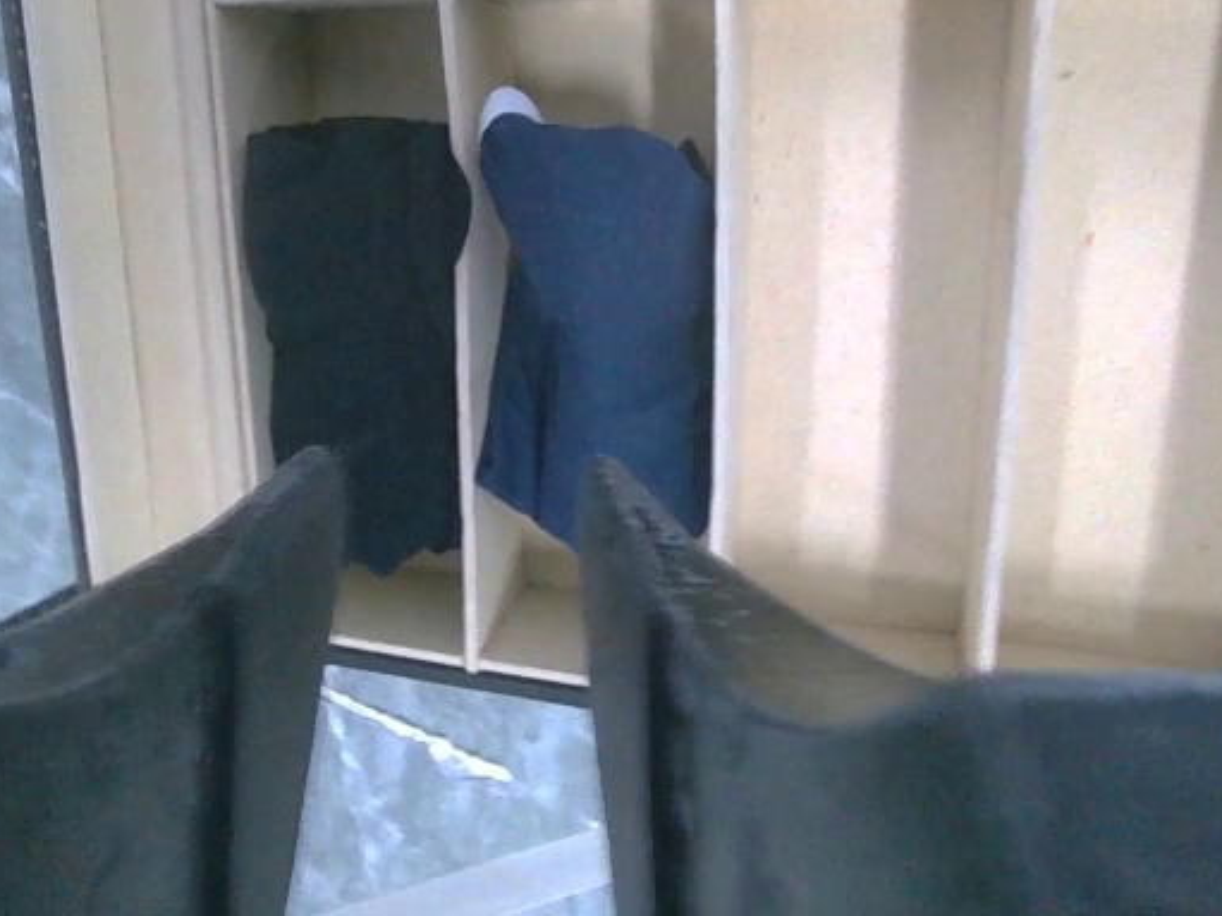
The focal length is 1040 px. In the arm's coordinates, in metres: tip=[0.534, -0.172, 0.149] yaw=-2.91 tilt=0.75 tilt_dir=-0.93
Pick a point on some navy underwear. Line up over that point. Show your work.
Navy underwear: at (601, 331)
Spot straight below the gripper: (601, 357)
Gap right in the picture ≈ 0.000 m
Gap up in the picture ≈ 0.006 m
Picture right, in the arm's axes = (cos(yaw), sin(yaw)) = (cos(-2.91), sin(-2.91)) = (-0.973, -0.230)
Picture up, in the arm's axes = (-sin(yaw), cos(yaw)) = (0.230, -0.973)
Move = gap right × picture right + gap up × picture up = 0.000 × (-0.973, -0.230) + 0.006 × (0.230, -0.973) = (0.001, -0.006) m
Target = tip + move = (0.534, -0.172) + (0.001, -0.006) = (0.535, -0.178) m
Length of the move = √(0.001² + (-0.006)²) = 0.006 m
Lined up already (within 0.02 m)? 0.006 < 0.02, so yes
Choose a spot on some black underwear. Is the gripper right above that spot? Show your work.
Black underwear: at (355, 319)
Spot straight below the gripper: (601, 357)
Gap right in the picture ≈ -0.057 m
Gap up in the picture ≈ 0.005 m
Picture right, in the arm's axes = (cos(yaw), sin(yaw)) = (cos(-2.91), sin(-2.91)) = (-0.973, -0.230)
Picture up, in the arm's axes = (-sin(yaw), cos(yaw)) = (0.230, -0.973)
Move = gap right × picture right + gap up × picture up = -0.057 × (-0.973, -0.230) + 0.005 × (0.230, -0.973) = (0.057, 0.008) m
Target = tip + move = (0.534, -0.172) + (0.057, 0.008) = (0.591, -0.164) m
Length of the move = √(0.057² + 0.008²) = 0.058 m
Lined up (within 0.02 m)? 0.058 ≥ 0.02, so no
